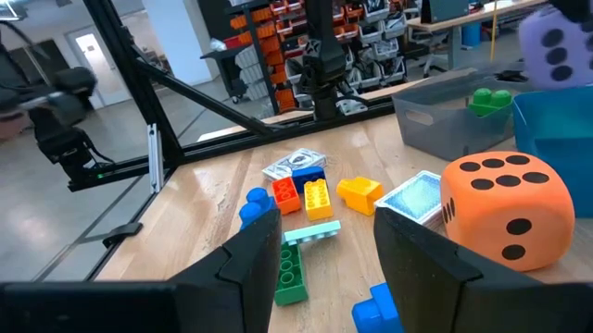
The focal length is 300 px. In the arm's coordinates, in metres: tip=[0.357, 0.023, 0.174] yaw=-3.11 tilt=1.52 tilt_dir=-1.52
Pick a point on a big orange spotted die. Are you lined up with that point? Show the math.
Big orange spotted die: pixel (505, 197)
Spot straight below the gripper: below the image
Gap right in the image ≈ 0.128 m
Gap up in the image ≈ 0.107 m
Image right, in the arm's axes = (cos(yaw), sin(yaw)) = (cos(-3.11), sin(-3.11)) = (-1.000, -0.032)
Image up, in the arm's axes = (-sin(yaw), cos(yaw)) = (0.032, -1.000)
Move = gap right × image right + gap up × image up = 0.128 × (-1.000, -0.032) + 0.107 × (0.032, -1.000) = (-0.125, -0.111) m
Target = tip + move = (0.357, 0.023) + (-0.125, -0.111) = (0.232, -0.088) m
Distance to move = √((-0.125)² + (-0.111)²) = 0.167 m
Lined up (within 0.02 m)? 0.167 ≥ 0.02, so no
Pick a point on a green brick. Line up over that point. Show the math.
Green brick: pixel (291, 294)
Spot straight below the gripper: below the image
Gap right in the image ≈ -0.058 m
Gap up in the image ≈ 0.114 m
Image right, in the arm's axes = (cos(yaw), sin(yaw)) = (cos(-3.11), sin(-3.11)) = (-1.000, -0.032)
Image up, in the arm's axes = (-sin(yaw), cos(yaw)) = (0.032, -1.000)
Move = gap right × image right + gap up × image up = -0.058 × (-1.000, -0.032) + 0.114 × (0.032, -1.000) = (0.062, -0.112) m
Target = tip + move = (0.357, 0.023) + (0.062, -0.112) = (0.419, -0.089) m
Distance to move = √(0.062² + (-0.112)²) = 0.128 m
Lined up already (within 0.02 m)? 0.128 ≥ 0.02, so no
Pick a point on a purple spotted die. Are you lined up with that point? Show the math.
Purple spotted die: pixel (557, 40)
Spot straight below the gripper: below the image
Gap right in the image ≈ 0.257 m
Gap up in the image ≈ 0.234 m
Image right, in the arm's axes = (cos(yaw), sin(yaw)) = (cos(-3.11), sin(-3.11)) = (-1.000, -0.032)
Image up, in the arm's axes = (-sin(yaw), cos(yaw)) = (0.032, -1.000)
Move = gap right × image right + gap up × image up = 0.257 × (-1.000, -0.032) + 0.234 × (0.032, -1.000) = (-0.250, -0.242) m
Target = tip + move = (0.357, 0.023) + (-0.250, -0.242) = (0.107, -0.219) m
Distance to move = √((-0.250)² + (-0.242)²) = 0.348 m
Lined up (within 0.02 m)? 0.348 ≥ 0.02, so no
